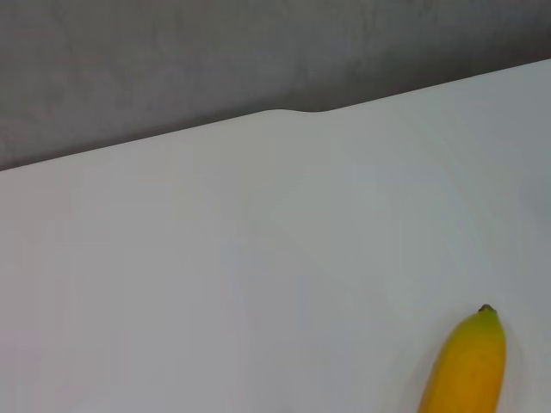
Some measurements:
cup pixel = No cup visible.
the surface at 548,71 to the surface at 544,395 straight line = 330 mm.
